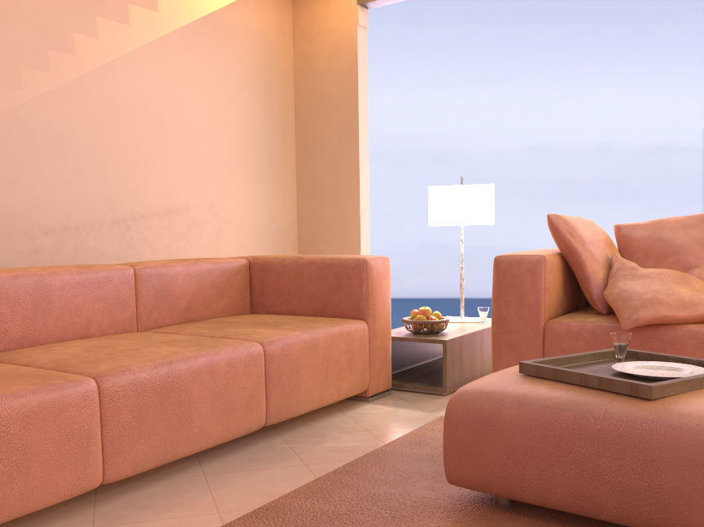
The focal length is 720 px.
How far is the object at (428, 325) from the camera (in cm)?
360.7
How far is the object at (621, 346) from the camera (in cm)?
217.9
